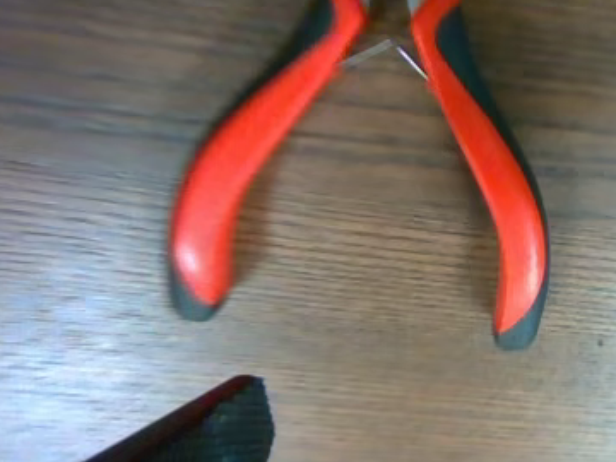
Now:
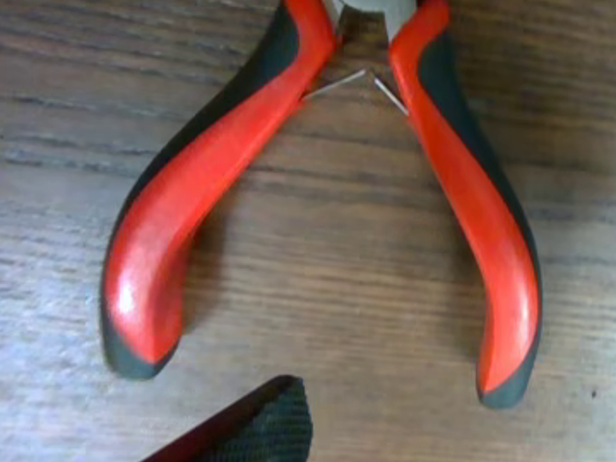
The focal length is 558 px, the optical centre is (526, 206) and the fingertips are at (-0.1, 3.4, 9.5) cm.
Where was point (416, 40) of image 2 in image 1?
[433, 16]
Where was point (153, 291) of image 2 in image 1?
[207, 248]
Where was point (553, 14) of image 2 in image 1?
out of view
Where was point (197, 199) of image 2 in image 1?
[244, 164]
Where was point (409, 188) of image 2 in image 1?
[430, 150]
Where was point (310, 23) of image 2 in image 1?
[343, 3]
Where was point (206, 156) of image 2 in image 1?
[251, 125]
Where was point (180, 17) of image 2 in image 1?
[231, 2]
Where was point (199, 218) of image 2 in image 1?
[245, 181]
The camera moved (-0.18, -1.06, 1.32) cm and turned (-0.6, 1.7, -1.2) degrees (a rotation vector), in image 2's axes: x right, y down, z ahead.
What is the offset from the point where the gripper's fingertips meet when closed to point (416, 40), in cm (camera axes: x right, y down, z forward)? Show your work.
In image 1: (433, 16)
Lens distortion: small
Without the rotation = (433, 16) rotated by (0.6, -1.7, 1.2) degrees = (420, 6)
Disparity in y = 6 - 40 = -34 px
Pixels from centre = 6 - 206 = -200 px
Depth = (focal length × move down - pixels from centre × move ahead) / disparity = (558 × (-1.06) - (-200) × 1.32) / (-34) = (-591.48 - (-264)) / (-34) = -327.48 / (-34) = 9.6 cm
Right of the camera = (x - centre x) × depth / focal length = (416 - 526) × 9.6 / 558 = -1.9 cm
Down from the camera = (y - centre y) × depth / focal length = (40 - 206) × 9.6 / 558 = -2.9 cm
Offset = (right, down, depth) - fingertips = (-1.9, -2.9, 9.6) - (-0.1, 3.4, 9.5) = (-1.8, -6.3, 0.1) cm
Between the fingers? no
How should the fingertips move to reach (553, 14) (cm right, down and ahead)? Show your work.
In image 1: out of view, so can't triangulate
Estimated depth ≈ 9.9 cm
Right of the camera = (x - centre x) × depth / focal length = (553 - 526) × 9.9 / 558 = 0.5 cm
Down from the camera = (y - centre y) × depth / focal length = (14 - 206) × 9.9 / 558 = -3.4 cm
Offset = (right, down, depth) - fingertips = (0.5, -3.4, 9.9) - (-0.1, 3.4, 9.5) = (0.6, -6.8, 0.4) cm
Between the fingers? no
